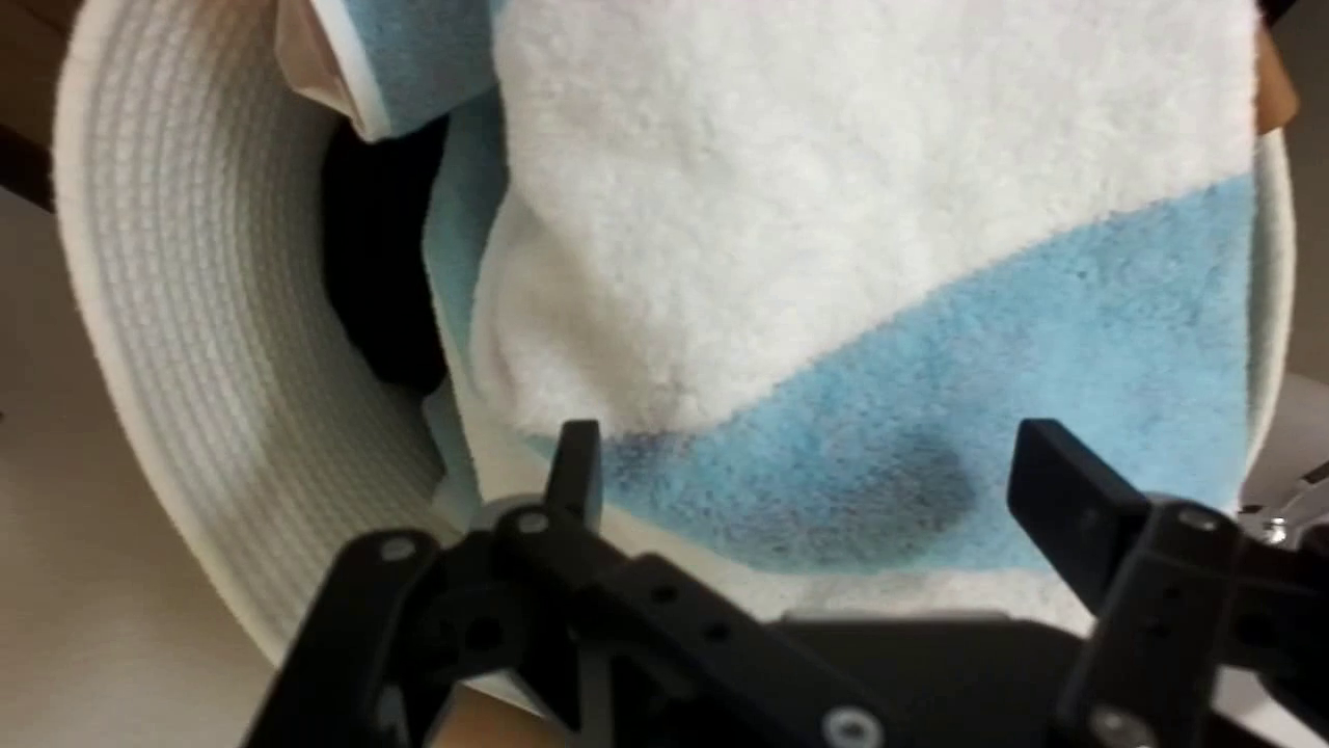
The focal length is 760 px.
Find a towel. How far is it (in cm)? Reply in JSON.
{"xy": [837, 232], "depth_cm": 16.7}
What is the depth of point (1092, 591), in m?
0.132
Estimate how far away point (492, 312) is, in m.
0.190
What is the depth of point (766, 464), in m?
0.172
